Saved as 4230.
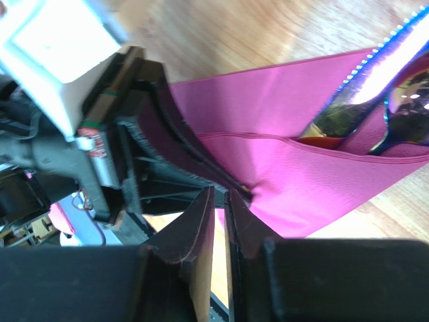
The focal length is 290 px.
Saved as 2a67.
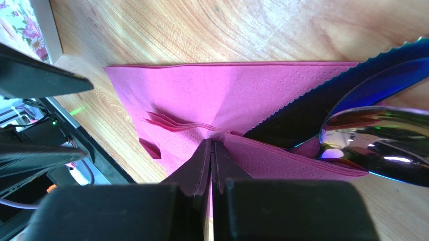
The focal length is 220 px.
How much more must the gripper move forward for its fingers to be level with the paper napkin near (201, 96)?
12mm

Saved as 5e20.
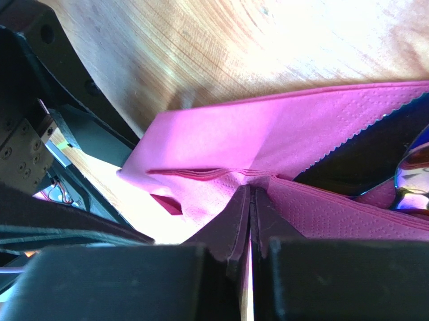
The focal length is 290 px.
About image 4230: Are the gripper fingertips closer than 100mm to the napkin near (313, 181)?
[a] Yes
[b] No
a

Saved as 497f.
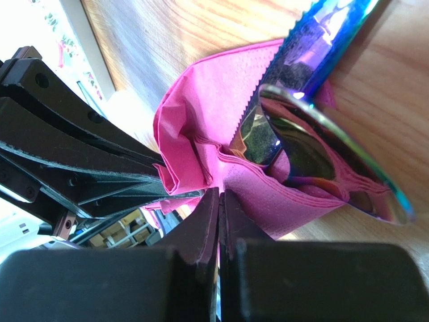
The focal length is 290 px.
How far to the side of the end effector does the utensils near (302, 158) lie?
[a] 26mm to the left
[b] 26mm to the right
b

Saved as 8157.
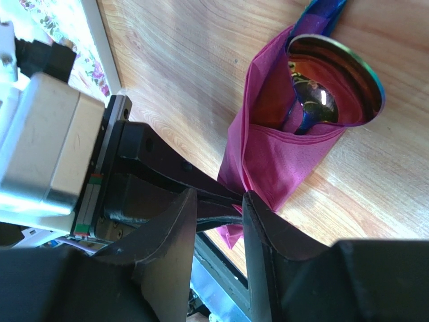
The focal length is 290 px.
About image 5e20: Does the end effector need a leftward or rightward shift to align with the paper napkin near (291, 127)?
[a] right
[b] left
a

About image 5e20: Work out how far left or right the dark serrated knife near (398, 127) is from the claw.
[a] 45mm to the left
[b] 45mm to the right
b

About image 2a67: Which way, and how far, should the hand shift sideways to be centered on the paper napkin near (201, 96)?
5mm to the left

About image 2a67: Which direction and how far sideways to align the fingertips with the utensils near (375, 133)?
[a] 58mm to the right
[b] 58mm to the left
a

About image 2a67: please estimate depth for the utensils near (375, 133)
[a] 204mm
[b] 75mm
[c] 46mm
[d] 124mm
b

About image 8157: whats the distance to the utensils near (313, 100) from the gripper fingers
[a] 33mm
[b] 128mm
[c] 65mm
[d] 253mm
c

